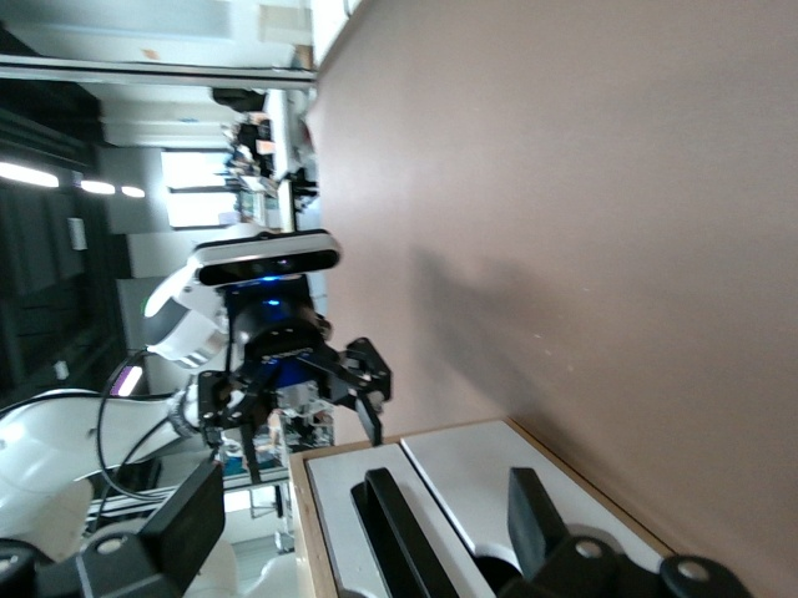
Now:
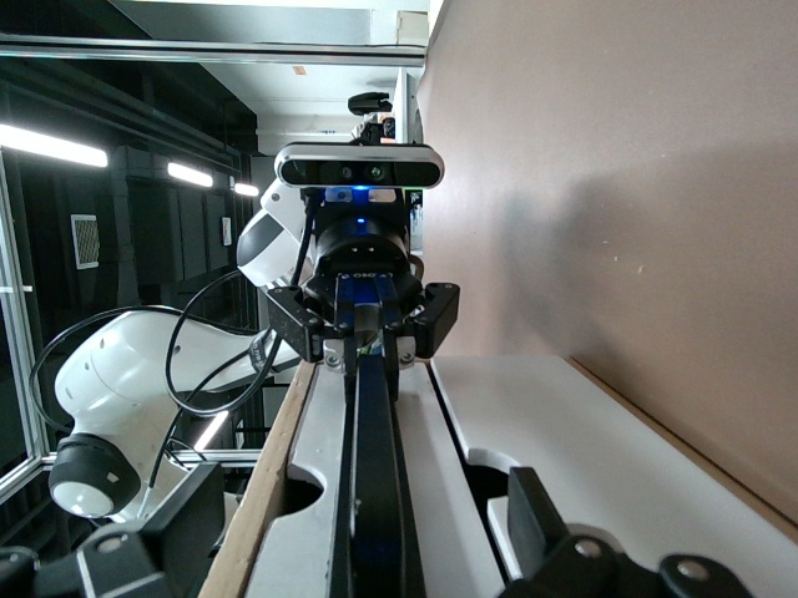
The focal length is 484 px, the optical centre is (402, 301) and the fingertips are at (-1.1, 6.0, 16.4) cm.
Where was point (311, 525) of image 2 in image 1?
out of view
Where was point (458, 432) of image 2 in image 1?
[458, 526]
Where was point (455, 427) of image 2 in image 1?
[454, 521]
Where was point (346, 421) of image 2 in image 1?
[368, 533]
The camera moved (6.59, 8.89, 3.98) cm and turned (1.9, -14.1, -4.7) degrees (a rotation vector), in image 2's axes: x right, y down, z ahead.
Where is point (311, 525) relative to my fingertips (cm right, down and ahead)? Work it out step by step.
Same point in image 1: out of view, so can't triangulate
Estimated depth ~ 16.9 cm
Right of the camera = (x - centre x) * depth / focal length = (311 - 402) * 16.9 / 484 = -3.2 cm
Down from the camera = (y - centre y) * depth / focal length = (525 - 301) * 16.9 / 484 = 7.8 cm
Offset = (right, down, depth) - fingertips = (-3.2, 7.8, 16.9) - (-1.1, 6.0, 16.4) = (-2.1, 1.8, 0.5) cm
Would the fingertips close on that exact spot? no
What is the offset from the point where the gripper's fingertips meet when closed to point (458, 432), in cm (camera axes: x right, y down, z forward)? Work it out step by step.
Same point in image 1: (458, 526)
Lens distortion: small
With the camera's turn undone = (458, 526) rotated by (-1.9, 14.1, 4.7) degrees = (565, 569)
Parallax in y = 569 - 432 = 137 px
Pixels from centre = 569 - 301 = 268 px
Depth = (focal length * move down - pixels from centre * move ahead) / parallax = (484 * 8.89 - 268 * 3.98) / 137 = (4302.76 - 1066.64) / 137 = 3236.12 / 137 = 23.6 cm
Right of the camera = (x - centre x) * depth / focal length = (458 - 402) * 23.6 / 484 = 2.7 cm
Down from the camera = (y - centre y) * depth / focal length = (432 - 301) * 23.6 / 484 = 6.4 cm
Offset = (right, down, depth) - fingertips = (2.7, 6.4, 23.6) - (-1.1, 6.0, 16.4) = (3.8, 0.4, 7.2) cm
Would the fingertips close on that exact spot? no
